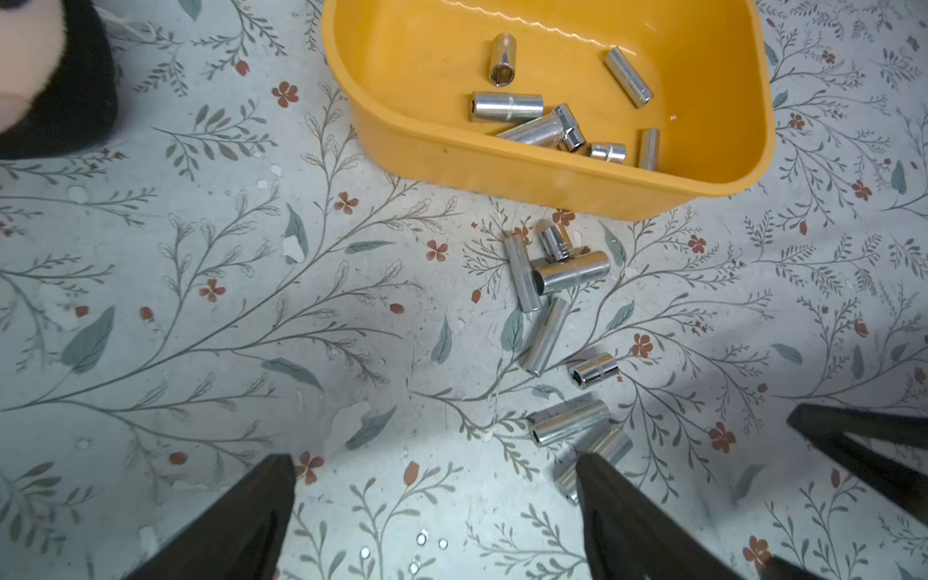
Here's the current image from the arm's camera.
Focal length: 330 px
Would the metal socket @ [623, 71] remain out of reach after the fingertips travel 50 centimeters straight toward it?
Answer: Nope.
Compared with the yellow box @ [407, 51], is the metal socket further right or left in the photo?
Answer: right
